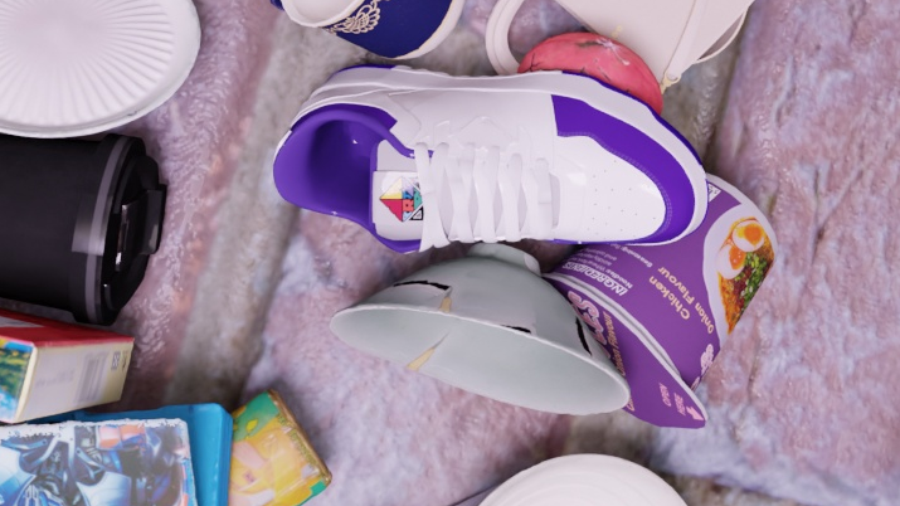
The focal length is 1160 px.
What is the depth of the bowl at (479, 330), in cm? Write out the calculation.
Edge pixels: (350, 305), (623, 408)
Physical size: about 16.4 cm
Size in the image = sqrt((623 - 350)^2 + (408 - 305)^2) = 292 px
Depth = focal length * physical size / size in the image = 1160 * 16.4 / 292 = 65.2 cm
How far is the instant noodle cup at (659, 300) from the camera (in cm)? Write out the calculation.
Edge pixels: (596, 336), (773, 229)
Physical size: about 12.6 cm
Size in the image = sqrt((773 - 596)^2 + (336 - 229)^2) = 207 px
Depth = focal length * physical size / size in the image = 1160 * 12.6 / 207 = 70.6 cm
